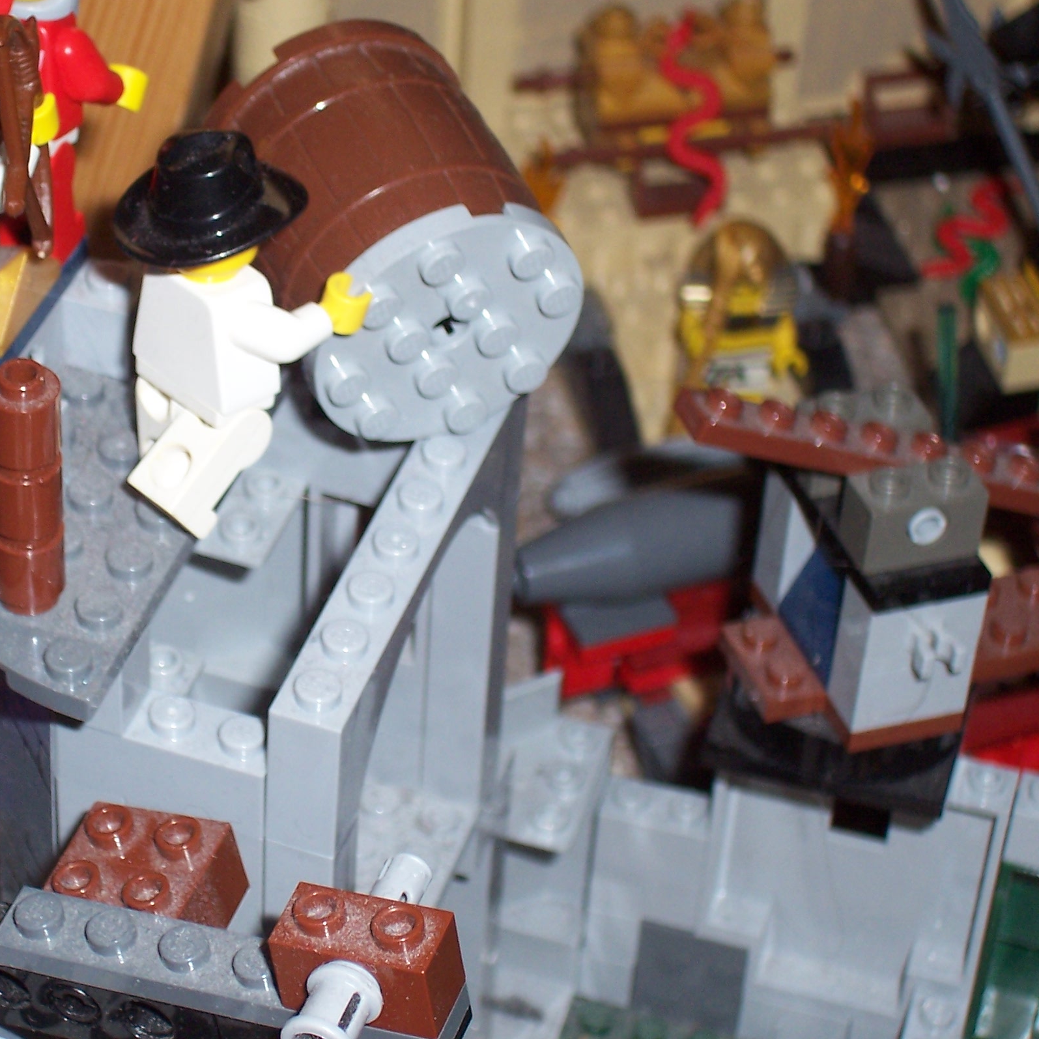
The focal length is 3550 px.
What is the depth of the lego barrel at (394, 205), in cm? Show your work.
Endpoints: (278, 46), (513, 401)
True size: about 4.7 cm
Size in pixels = sqrt((513 - 278)^2 + (401 - 46)^2) = 426 px
Depth = focal length * true size / size in pixels = 3550 * 4.7 / 426 = 39.2 cm
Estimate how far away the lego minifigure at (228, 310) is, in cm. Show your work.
Endpoints: (200, 131), (200, 538)
True size: about 4.3 cm
Size in pixels = 538 - 131 = 407 px
Depth = focal length * true size / size in pixels = 3550 * 4.3 / 407 = 37.5 cm
